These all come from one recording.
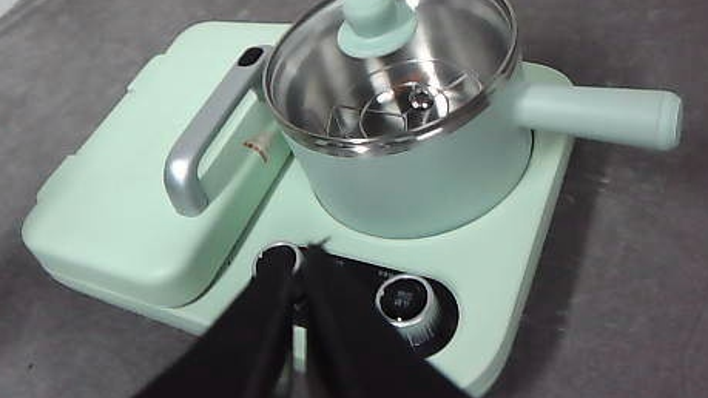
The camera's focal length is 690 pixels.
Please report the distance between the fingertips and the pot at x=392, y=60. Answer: The gap from the gripper tips to the pot at x=392, y=60 is around 30.5 cm.
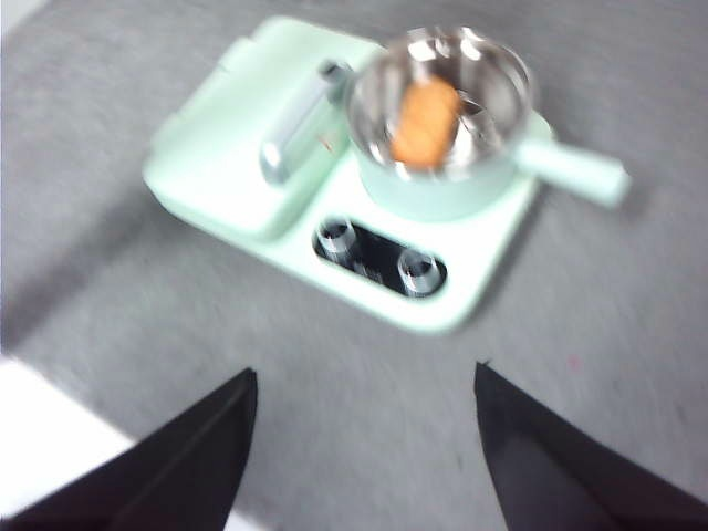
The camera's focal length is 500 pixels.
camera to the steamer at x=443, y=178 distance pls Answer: From where the picture was taken, the steamer at x=443, y=178 is about 39.2 cm away.
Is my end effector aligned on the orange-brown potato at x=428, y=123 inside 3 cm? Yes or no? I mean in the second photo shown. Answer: No
